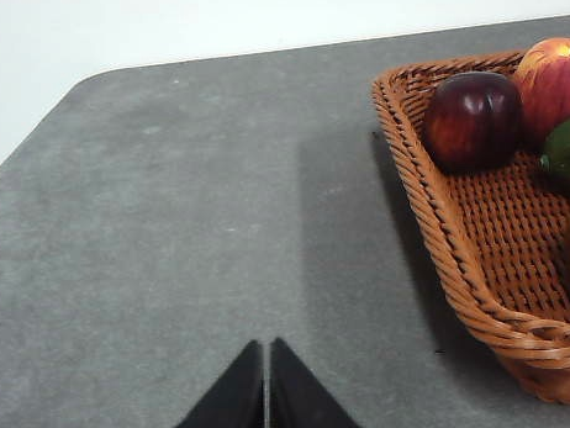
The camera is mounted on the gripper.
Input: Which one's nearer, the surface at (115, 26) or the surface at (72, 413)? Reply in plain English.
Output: I'd say the surface at (72, 413).
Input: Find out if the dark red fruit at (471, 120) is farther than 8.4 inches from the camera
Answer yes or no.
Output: Yes.
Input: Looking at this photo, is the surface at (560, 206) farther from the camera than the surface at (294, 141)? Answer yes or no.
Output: No.
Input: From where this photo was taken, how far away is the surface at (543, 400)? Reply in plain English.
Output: About 9.3 inches.
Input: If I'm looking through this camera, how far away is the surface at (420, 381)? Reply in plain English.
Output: Roughly 10.0 inches from the viewpoint.
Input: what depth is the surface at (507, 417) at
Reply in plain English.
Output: Estimated at 9.3 inches.
